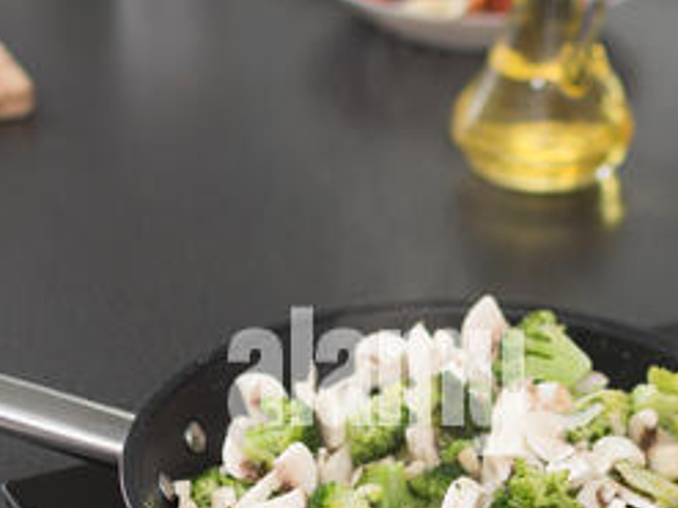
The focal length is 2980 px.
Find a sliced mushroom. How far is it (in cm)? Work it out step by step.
Pixel: (481, 330)
Edge pixels: (476, 361), (489, 297)
Size in pixels = √((489 - 476)² + (361 - 297)²) = 65 px
True size ≈ 2.8 cm
Depth = focal length × true size / size in pixels = 2980 × 2.8 / 65 = 128.4 cm
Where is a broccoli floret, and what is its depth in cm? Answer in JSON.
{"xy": [533, 506], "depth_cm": 120.6}
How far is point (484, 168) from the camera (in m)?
1.61
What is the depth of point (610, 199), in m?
1.60
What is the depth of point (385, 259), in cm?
154.3
